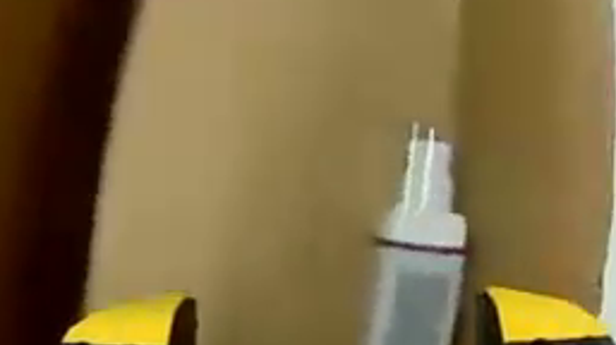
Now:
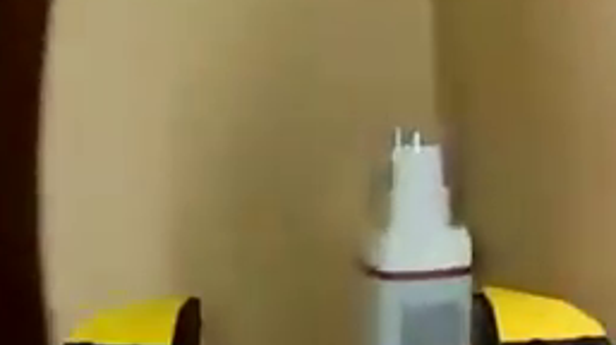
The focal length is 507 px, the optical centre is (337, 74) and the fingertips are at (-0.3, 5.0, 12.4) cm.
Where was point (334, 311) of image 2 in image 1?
[342, 279]
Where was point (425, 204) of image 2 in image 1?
[432, 191]
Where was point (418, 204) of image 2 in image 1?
[426, 190]
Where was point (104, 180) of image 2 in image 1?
[167, 145]
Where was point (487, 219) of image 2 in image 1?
[482, 213]
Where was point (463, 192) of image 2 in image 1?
[464, 187]
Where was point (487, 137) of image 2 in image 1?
[488, 142]
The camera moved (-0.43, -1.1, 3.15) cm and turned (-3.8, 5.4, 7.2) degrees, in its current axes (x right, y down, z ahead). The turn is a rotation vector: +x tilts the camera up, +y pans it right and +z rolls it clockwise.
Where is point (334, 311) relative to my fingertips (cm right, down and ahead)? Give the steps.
Same point in image 1: (342, 279)
Lens distortion: too large to triangulate
Depth by eye ≈ 14.3 cm
Right of the camera ≈ -0.1 cm
Down from the camera ≈ 7.2 cm
From the fingertips = (right, down, depth) - fingertips = (-0.1, 7.2, 14.3) - (-0.3, 5.0, 12.4) = (0.2, 2.2, 1.9) cm
Would the fingertips close on that exact spot? no
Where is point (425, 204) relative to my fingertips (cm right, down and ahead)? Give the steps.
Same point in image 1: (432, 191)
Lens distortion: small
Corrected for the turn = (432, 191) rotated by (3.8, -5.4, -7.2) degrees = (394, 145)
Parallax in y = 145 - 204 = -59 px
Pixels from centre = 145 - 74 = 71 px
Depth = (focal length · move down - pixels from centre · move ahead) / parallax = (507 · (-1.1) - 71 · 3.15) / (-59) = (-557.7 - 223.65) / (-59) = -781.35 / (-59) = 13.2 cm
Right of the camera ≈ 2.4 cm
Down from the camera ≈ 3.6 cm
From the fingertips = (right, down, depth) - fingertips = (2.4, 3.6, 13.2) - (-0.3, 5.0, 12.4) = (2.7, -1.4, 0.8) cm
Would the fingertips close on that exact spot? maybe
